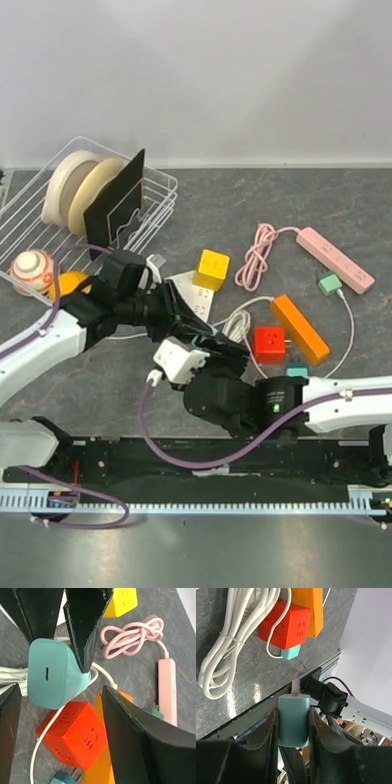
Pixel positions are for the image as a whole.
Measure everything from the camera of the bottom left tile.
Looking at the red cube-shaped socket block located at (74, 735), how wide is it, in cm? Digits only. 7.0
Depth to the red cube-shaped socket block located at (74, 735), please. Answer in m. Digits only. 0.276
